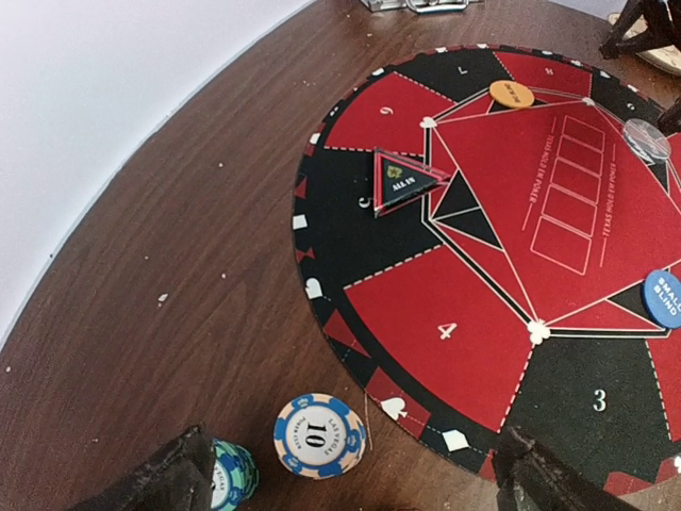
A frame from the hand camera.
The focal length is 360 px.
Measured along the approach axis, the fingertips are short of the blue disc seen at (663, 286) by 12 cm.
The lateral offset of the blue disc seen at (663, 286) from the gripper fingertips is 24 cm right.
